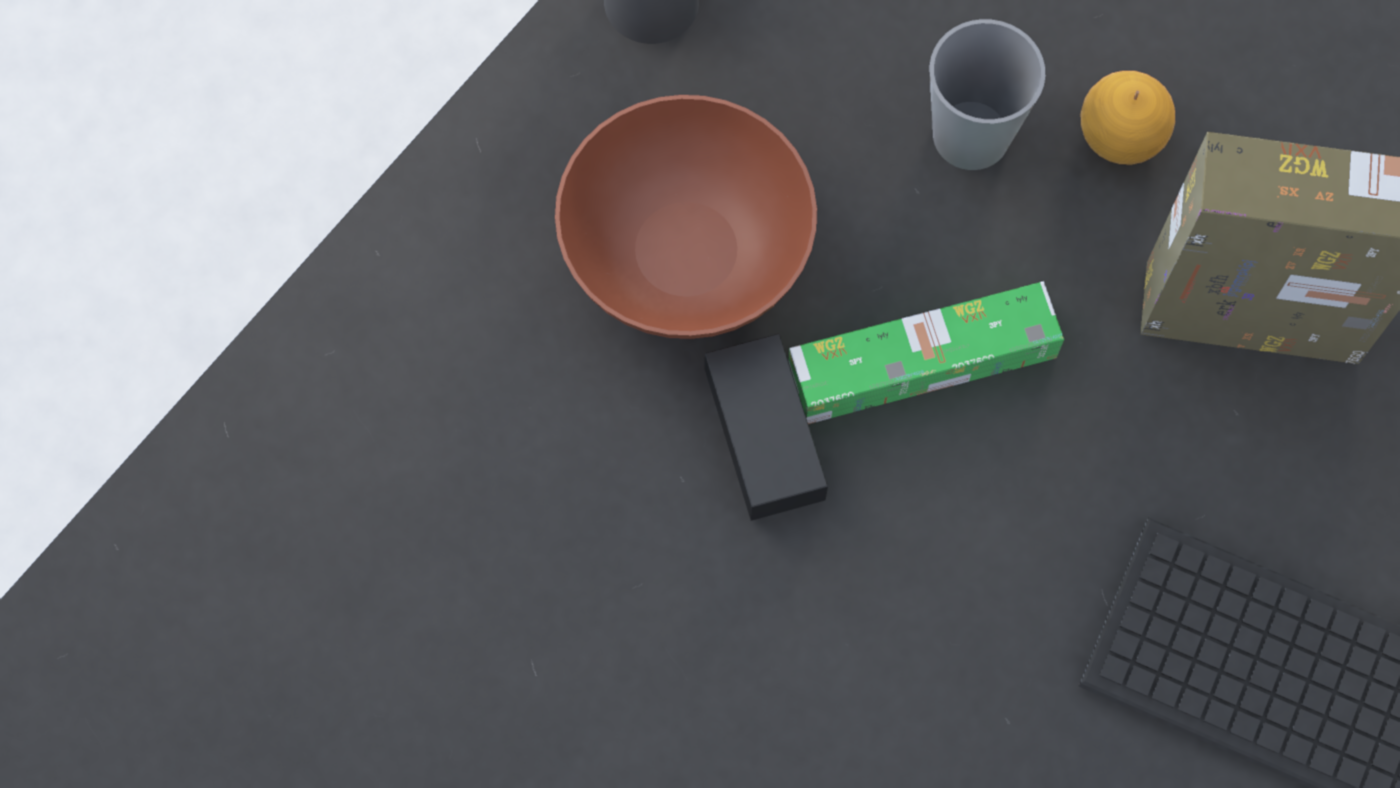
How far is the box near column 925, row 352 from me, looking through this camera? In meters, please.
The camera is 1.71m from the box near column 925, row 352.
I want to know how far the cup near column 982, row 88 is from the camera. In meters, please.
Close to 1.79m.
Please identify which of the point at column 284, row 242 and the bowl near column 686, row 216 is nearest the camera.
The bowl near column 686, row 216, it seems.
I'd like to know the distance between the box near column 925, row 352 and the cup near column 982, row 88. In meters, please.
Somewhere around 0.22m.
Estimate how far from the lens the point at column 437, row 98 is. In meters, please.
Looks like 2.86m.
